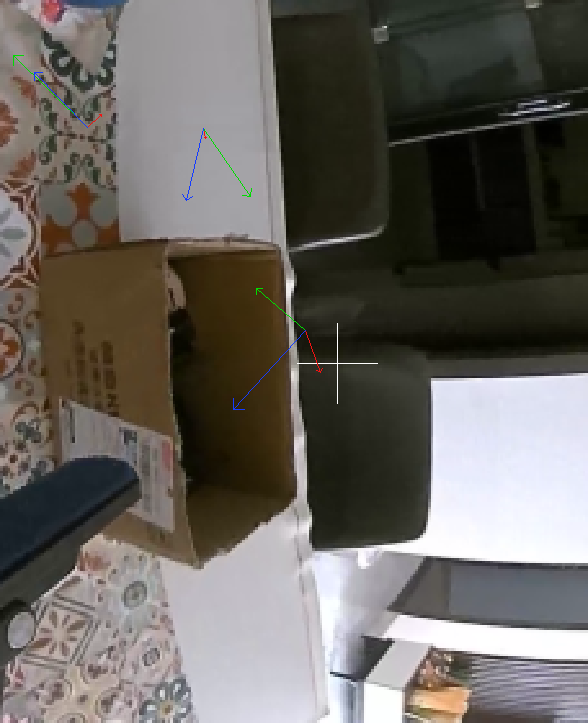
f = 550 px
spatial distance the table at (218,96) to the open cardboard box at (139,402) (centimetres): 42.8
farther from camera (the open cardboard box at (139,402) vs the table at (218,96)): table
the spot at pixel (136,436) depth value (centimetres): 37.9
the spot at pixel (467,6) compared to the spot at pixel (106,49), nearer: spot at pixel (106,49)
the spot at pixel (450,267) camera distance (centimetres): 168.5
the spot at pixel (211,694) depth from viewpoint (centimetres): 62.6
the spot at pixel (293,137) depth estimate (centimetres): 76.1
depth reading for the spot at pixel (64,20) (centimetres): 37.7
